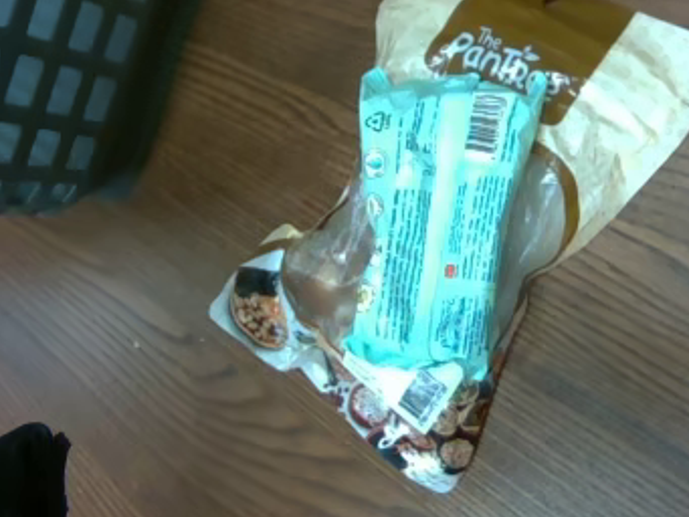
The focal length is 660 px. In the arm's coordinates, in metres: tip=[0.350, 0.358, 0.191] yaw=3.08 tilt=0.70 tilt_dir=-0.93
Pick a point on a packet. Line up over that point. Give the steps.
Packet: at (471, 21)
Going straight down, the gripper lands at: (642, 345)
Error right in the picture ≈ -0.065 m
Error up in the picture ≈ 0.139 m
Picture right, in the arm's axes = (cos(yaw), sin(yaw)) = (cos(3.08), sin(3.08)) = (-0.998, 0.062)
Picture up, in the arm's axes = (-sin(yaw), cos(yaw)) = (-0.062, -0.998)
Move = error right × picture right + error up × picture up = -0.065 × (-0.998, 0.062) + 0.139 × (-0.062, -0.998) = (0.056, -0.143) m
New position = tip + move = (0.350, 0.358) + (0.056, -0.143) = (0.406, 0.215) m
Length of the move = √(0.056² + (-0.143)²) = 0.154 m
Lined up before the move (within 0.02 m)? 0.154 ≥ 0.02, so no
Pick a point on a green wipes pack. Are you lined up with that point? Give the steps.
Green wipes pack: at (449, 126)
Going straight down, the gripper lands at: (642, 345)
Error right in the picture ≈ -0.063 m
Error up in the picture ≈ 0.087 m
Picture right, in the arm's axes = (cos(yaw), sin(yaw)) = (cos(3.08), sin(3.08)) = (-0.998, 0.062)
Picture up, in the arm's axes = (-sin(yaw), cos(yaw)) = (-0.062, -0.998)
Move = error right × picture right + error up × picture up = -0.063 × (-0.998, 0.062) + 0.087 × (-0.062, -0.998) = (0.057, -0.091) m
New position = tip + move = (0.350, 0.358) + (0.057, -0.091) = (0.407, 0.267) m
Length of the move = √(0.057² + (-0.091)²) = 0.107 m
Lined up (within 0.02 m)? 0.107 ≥ 0.02, so no
